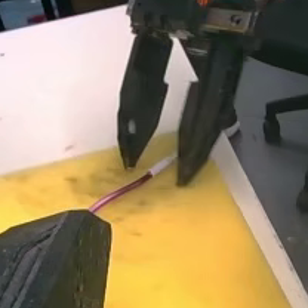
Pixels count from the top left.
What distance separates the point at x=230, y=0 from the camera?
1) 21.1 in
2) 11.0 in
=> 2)
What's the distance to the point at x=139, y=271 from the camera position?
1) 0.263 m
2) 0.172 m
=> 1)
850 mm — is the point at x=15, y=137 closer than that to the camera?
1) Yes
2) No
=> 1)
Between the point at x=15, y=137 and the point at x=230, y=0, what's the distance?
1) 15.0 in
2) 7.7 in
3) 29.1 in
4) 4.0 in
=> 2)
